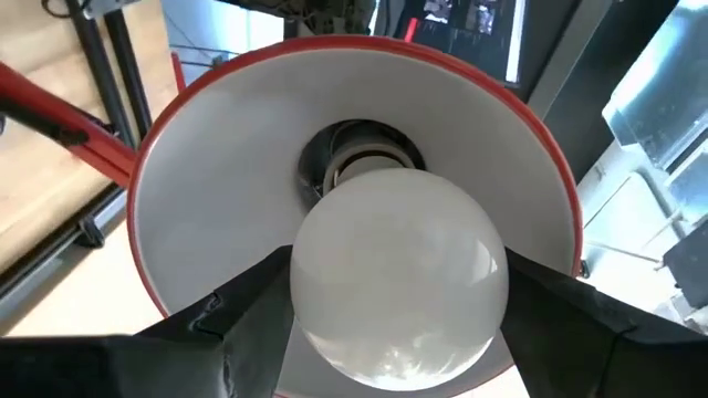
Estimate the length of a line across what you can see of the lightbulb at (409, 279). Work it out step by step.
Real size ≈ 5.3 cm
Edge pixels: (291, 279), (507, 279)
Apparent size = 507 - 291 = 216 px
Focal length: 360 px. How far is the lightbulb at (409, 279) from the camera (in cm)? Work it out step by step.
Distance = focal length * real size / apparent size = 360 * 5.3 / 216 = 8.8 cm
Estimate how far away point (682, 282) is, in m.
1.715
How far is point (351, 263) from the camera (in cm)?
8.4
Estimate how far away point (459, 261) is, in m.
0.083
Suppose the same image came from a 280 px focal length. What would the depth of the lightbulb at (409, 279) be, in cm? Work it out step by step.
Distance = focal length * real size / apparent size = 280 * 5.3 / 216 = 6.9 cm
